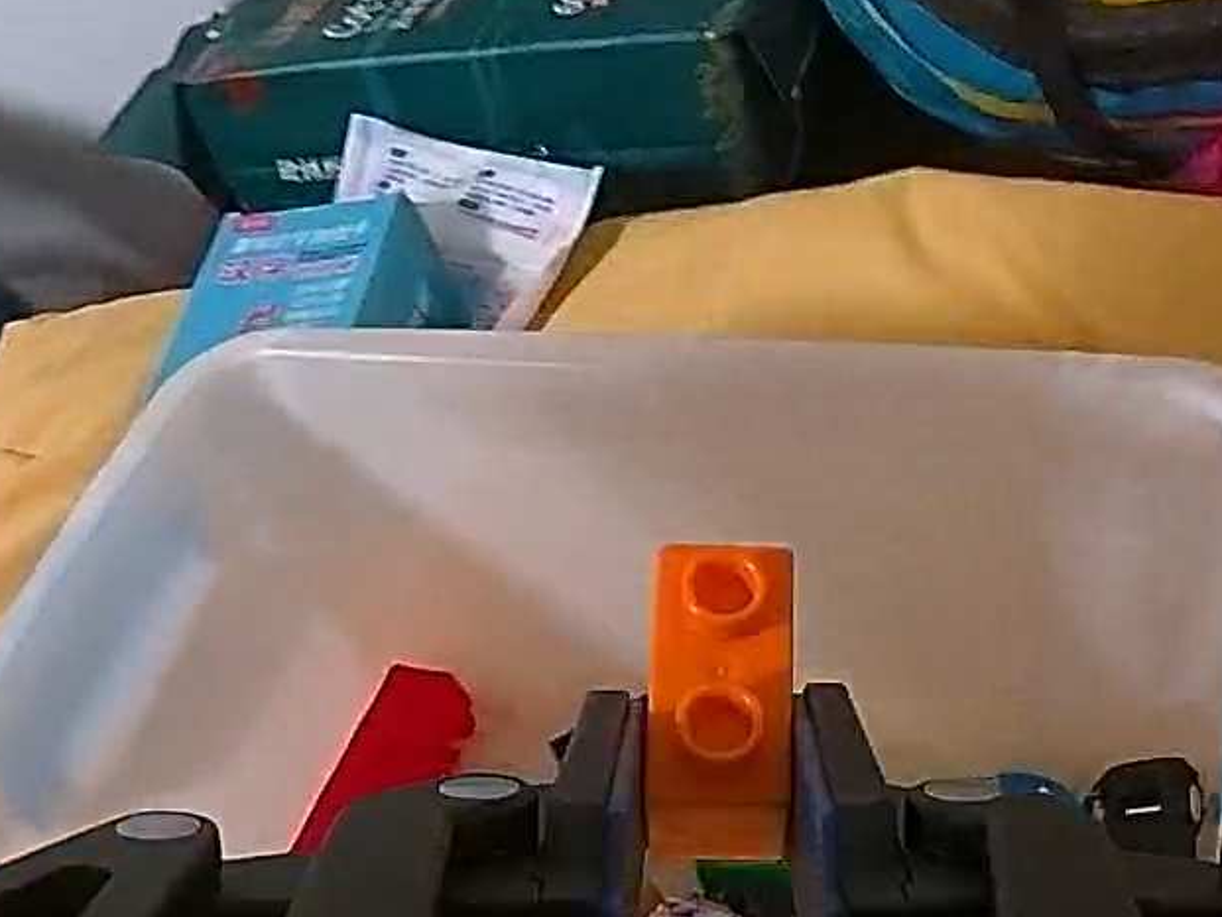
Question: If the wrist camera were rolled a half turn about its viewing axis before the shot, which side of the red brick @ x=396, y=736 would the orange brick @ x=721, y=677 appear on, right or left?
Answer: Left.

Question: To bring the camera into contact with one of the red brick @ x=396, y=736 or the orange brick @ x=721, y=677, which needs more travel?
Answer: The red brick.

